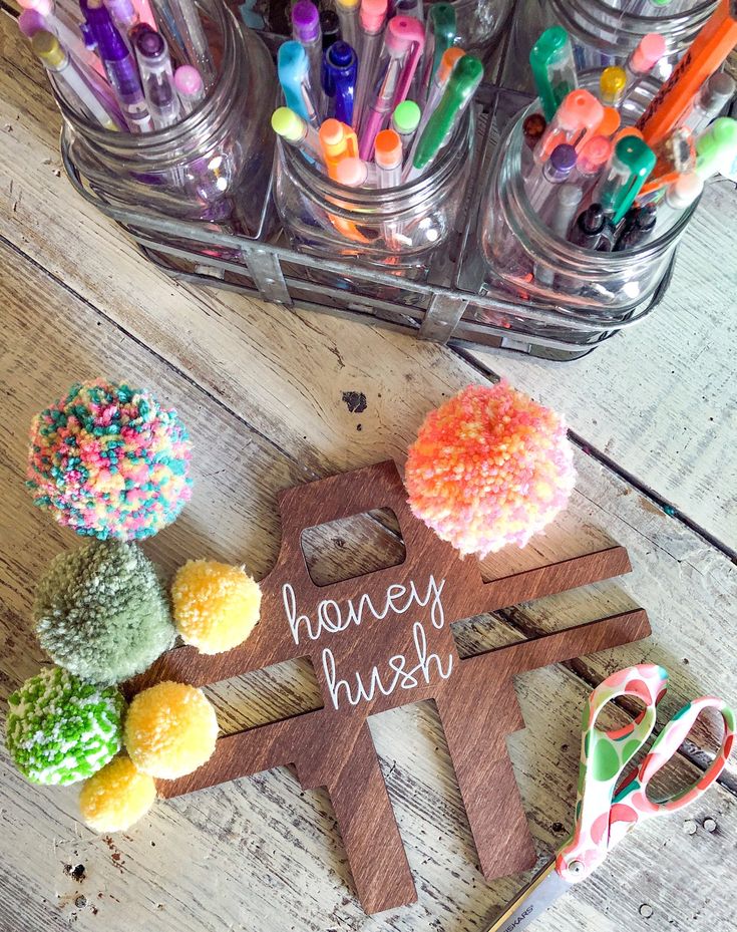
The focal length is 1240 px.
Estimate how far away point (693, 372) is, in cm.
58.0
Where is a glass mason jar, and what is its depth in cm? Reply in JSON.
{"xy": [558, 256], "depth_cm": 47.2}
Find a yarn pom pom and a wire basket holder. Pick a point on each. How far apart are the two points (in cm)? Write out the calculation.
Yarn pom pom: at (489, 469), depth ≈ 51.5 cm
Wire basket holder: at (367, 284), depth ≈ 53.6 cm
Gap in the image plane ≈ 9.4 cm
Depth gap = 53.6 - 51.5 = 2.1 cm
Distance = √(gap in the image plane² + depth gap²) = √(9.4² + 2.1²) = 9.6 cm
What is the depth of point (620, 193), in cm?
44.9
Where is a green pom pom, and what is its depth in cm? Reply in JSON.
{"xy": [103, 612], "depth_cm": 51.5}
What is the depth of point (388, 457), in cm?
57.7
